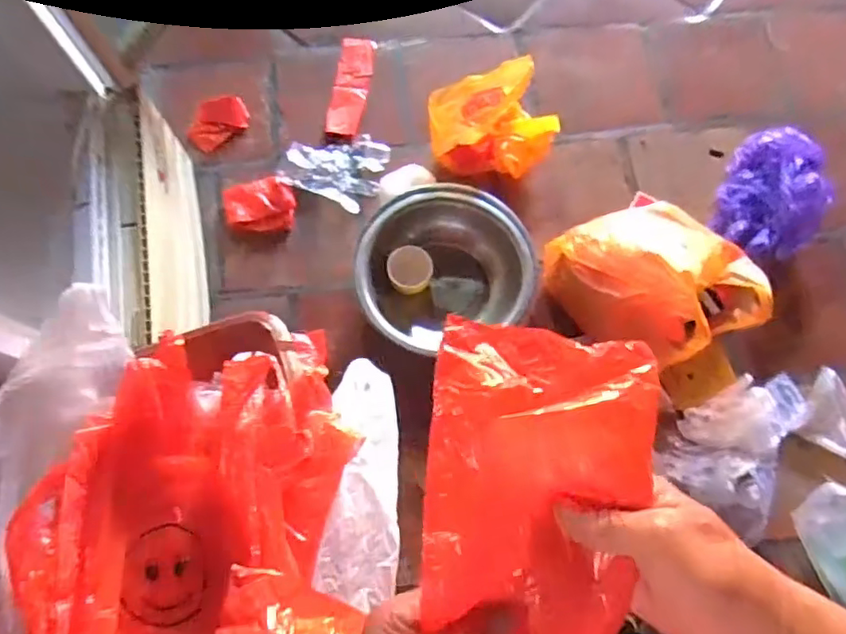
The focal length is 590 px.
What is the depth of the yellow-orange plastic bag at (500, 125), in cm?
128.2
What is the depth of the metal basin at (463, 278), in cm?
119.0
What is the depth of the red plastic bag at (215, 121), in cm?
136.7
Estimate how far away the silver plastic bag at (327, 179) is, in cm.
132.0
